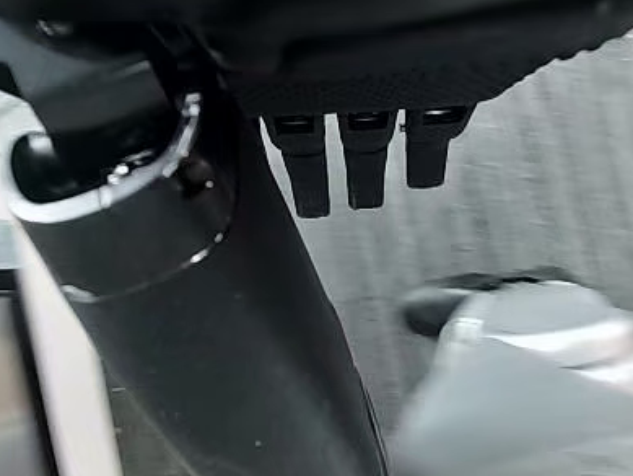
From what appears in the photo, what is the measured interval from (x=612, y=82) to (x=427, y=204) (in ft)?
0.805

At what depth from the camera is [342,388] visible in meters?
0.089

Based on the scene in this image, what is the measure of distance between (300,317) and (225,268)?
1.8cm

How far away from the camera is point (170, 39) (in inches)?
2.19

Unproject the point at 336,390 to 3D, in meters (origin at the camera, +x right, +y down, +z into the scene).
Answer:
(0.003, 0.027, 0.087)

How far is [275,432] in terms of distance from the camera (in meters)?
0.082

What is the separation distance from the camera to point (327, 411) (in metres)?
0.086

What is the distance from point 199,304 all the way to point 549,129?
61.3cm

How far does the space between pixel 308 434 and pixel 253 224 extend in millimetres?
41

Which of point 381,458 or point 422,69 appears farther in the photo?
point 381,458

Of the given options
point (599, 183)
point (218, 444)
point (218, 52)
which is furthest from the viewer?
point (599, 183)

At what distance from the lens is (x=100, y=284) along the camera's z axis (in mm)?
62

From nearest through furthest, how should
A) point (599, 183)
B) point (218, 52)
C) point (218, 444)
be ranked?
point (218, 52) → point (218, 444) → point (599, 183)

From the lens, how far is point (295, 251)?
7.9cm

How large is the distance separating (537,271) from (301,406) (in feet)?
1.857

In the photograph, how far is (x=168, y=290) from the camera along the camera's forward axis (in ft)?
0.208

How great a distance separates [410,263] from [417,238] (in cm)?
3.2

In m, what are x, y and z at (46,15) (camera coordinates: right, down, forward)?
(-0.027, -0.022, 0.051)

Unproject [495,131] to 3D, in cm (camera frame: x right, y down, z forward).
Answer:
(21.8, -13.0, 60.6)

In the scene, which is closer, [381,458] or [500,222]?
[381,458]

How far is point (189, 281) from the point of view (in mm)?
64

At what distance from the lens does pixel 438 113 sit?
0.125 metres
